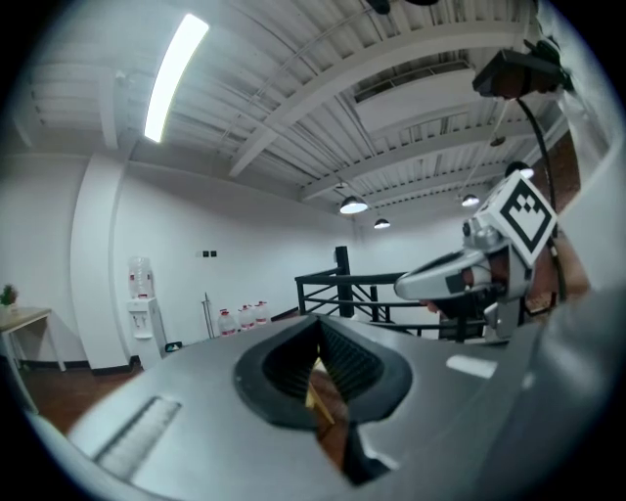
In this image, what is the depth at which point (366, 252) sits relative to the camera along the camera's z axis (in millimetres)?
6072

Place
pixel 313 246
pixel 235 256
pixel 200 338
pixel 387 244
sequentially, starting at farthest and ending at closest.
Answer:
1. pixel 387 244
2. pixel 313 246
3. pixel 235 256
4. pixel 200 338

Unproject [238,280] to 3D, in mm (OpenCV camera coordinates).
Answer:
(-1208, 462, 2116)

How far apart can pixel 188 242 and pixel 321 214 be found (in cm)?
331.5

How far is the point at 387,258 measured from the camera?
5.525m

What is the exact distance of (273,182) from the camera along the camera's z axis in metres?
2.810

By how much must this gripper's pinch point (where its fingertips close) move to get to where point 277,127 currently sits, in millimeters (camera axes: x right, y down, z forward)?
(-434, -1414, 1214)

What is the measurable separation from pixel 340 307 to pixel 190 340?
2137 mm

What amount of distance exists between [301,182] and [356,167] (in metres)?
1.253

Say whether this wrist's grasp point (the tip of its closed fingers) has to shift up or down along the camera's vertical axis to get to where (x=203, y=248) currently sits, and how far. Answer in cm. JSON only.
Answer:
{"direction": "up", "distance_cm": 9.0}

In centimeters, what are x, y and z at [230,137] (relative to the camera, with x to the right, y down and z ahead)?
(-115.4, -153.1, 153.6)

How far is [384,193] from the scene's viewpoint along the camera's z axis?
158.03 inches

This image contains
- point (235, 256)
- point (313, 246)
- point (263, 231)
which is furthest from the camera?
point (313, 246)

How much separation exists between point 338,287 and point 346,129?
232.6 centimetres

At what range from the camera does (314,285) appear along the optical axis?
11.775 feet

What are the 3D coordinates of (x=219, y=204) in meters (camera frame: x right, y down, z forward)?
(-1.473, -0.716, 1.971)

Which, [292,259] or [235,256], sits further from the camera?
[292,259]

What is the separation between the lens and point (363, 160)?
8.184 feet

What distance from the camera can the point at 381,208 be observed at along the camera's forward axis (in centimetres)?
567.6

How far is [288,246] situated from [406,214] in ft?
15.702

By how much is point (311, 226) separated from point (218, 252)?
2363 millimetres

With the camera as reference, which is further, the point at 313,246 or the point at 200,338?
the point at 313,246

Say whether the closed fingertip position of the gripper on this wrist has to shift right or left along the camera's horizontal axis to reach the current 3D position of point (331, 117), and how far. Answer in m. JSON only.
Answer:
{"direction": "right", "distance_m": 0.189}

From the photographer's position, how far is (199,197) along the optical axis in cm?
171.5

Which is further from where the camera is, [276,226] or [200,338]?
[276,226]

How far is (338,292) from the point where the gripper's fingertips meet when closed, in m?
2.124

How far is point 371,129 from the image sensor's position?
1401 mm
